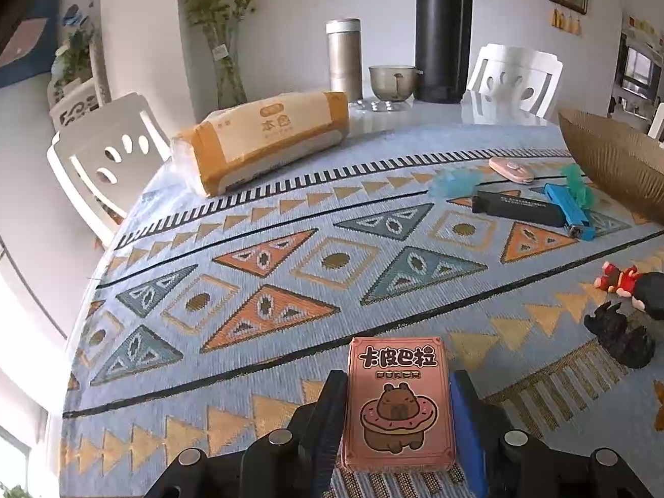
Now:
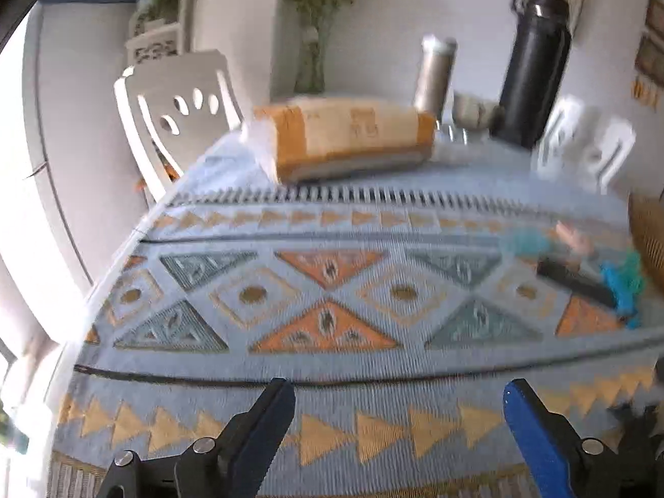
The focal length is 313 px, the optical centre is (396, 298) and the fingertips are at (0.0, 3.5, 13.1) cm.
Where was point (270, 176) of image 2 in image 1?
[200, 193]
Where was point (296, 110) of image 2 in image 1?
[206, 124]
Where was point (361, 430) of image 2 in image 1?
[309, 396]
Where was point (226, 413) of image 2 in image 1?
[189, 412]
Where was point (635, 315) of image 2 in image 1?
[589, 225]
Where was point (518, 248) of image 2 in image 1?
[450, 192]
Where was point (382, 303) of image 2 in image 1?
[315, 275]
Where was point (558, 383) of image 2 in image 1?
[511, 307]
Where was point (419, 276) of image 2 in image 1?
[349, 242]
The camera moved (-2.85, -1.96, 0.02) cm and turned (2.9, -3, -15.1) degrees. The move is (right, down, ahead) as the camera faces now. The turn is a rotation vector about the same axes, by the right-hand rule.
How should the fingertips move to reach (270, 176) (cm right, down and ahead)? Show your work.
In image 1: (200, 193)
Lens distortion: too large to triangulate
Depth ≈ 27.8 cm
Right of the camera ≈ -12.5 cm
Down from the camera ≈ -12.1 cm
From the fingertips = (right, down, depth) - fingertips = (-12.5, -12.1, 27.8) - (0.0, 3.5, 13.1) = (-12.5, -15.6, 14.7) cm
Between the fingers? no
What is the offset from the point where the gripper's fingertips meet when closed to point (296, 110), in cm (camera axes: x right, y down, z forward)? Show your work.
In image 1: (206, 124)
Lens distortion: too large to triangulate
Depth ≈ 24.3 cm
Right of the camera ≈ -9.3 cm
Down from the camera ≈ -17.5 cm
From the fingertips = (right, down, depth) - fingertips = (-9.3, -17.5, 24.3) - (0.0, 3.5, 13.1) = (-9.3, -21.0, 11.2) cm
Between the fingers? no
